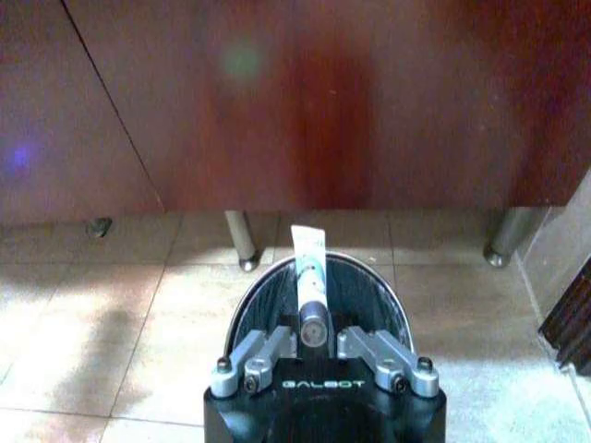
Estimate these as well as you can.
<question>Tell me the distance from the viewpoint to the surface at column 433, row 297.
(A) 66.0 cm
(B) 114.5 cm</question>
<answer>A</answer>
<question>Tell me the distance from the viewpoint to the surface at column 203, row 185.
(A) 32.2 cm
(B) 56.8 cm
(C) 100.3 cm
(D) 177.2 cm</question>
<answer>B</answer>
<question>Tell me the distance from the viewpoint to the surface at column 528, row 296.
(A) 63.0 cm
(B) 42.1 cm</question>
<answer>A</answer>
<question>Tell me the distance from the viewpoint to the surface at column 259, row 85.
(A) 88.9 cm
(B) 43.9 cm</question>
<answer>B</answer>
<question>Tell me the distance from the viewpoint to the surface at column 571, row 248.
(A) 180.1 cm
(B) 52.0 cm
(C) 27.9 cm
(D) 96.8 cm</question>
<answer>B</answer>
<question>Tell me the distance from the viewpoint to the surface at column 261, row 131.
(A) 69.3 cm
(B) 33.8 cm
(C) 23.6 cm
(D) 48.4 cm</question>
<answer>D</answer>
